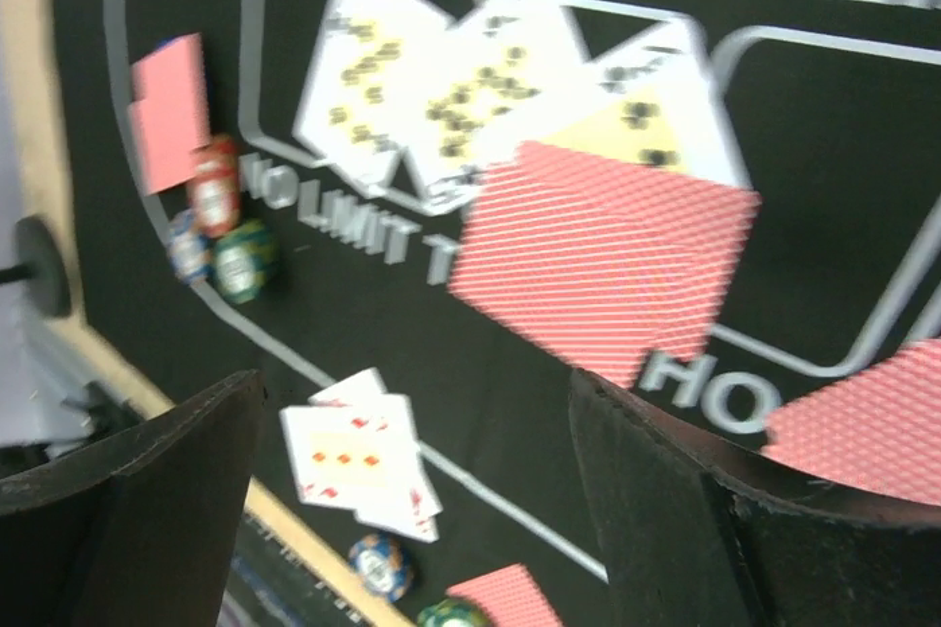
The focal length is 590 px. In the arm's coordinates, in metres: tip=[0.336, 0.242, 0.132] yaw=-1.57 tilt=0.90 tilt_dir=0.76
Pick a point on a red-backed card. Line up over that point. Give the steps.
Red-backed card: at (563, 271)
Spot straight below the gripper: (596, 335)
Gap right in the image ≈ -0.014 m
Gap up in the image ≈ 0.025 m
Image right, in the arm's axes = (cos(yaw), sin(yaw)) = (cos(-1.57), sin(-1.57)) = (0.001, -1.000)
Image up, in the arm's axes = (-sin(yaw), cos(yaw)) = (1.000, 0.001)
Move = gap right · image right + gap up · image up = -0.014 · (0.001, -1.000) + 0.025 · (1.000, 0.001) = (0.025, 0.014) m
New position = tip + move = (0.336, 0.242) + (0.025, 0.014) = (0.361, 0.256) m
Distance to move = √(0.025² + 0.014²) = 0.029 m
Lined up already (within 0.02 m)? 0.029 ≥ 0.02, so no
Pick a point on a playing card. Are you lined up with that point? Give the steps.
Playing card: at (384, 22)
Spot straight below the gripper: (596, 335)
Gap right in the image ≈ -0.098 m
Gap up in the image ≈ 0.128 m
Image right, in the arm's axes = (cos(yaw), sin(yaw)) = (cos(-1.57), sin(-1.57)) = (0.001, -1.000)
Image up, in the arm's axes = (-sin(yaw), cos(yaw)) = (1.000, 0.001)
Move = gap right · image right + gap up · image up = -0.098 · (0.001, -1.000) + 0.128 · (1.000, 0.001) = (0.128, 0.098) m
New position = tip + move = (0.336, 0.242) + (0.128, 0.098) = (0.464, 0.340) m
Distance to move = √(0.128² + 0.098²) = 0.161 m
Lined up (within 0.02 m)? 0.161 ≥ 0.02, so no
